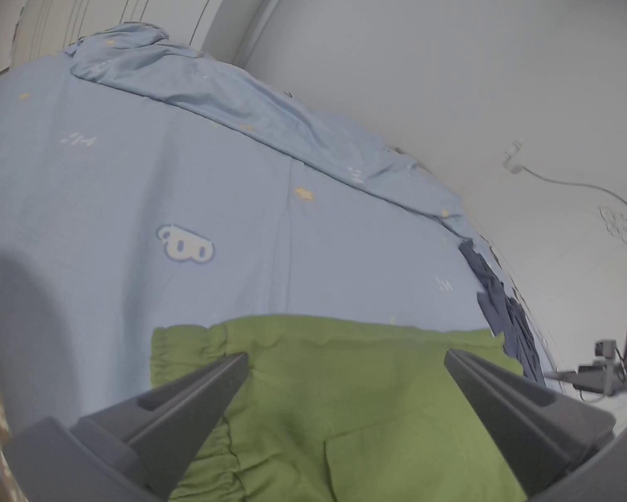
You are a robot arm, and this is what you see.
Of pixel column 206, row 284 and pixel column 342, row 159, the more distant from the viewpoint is pixel column 342, row 159.
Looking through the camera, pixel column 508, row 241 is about 780 mm away.
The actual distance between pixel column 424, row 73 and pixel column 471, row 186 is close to 781 mm.
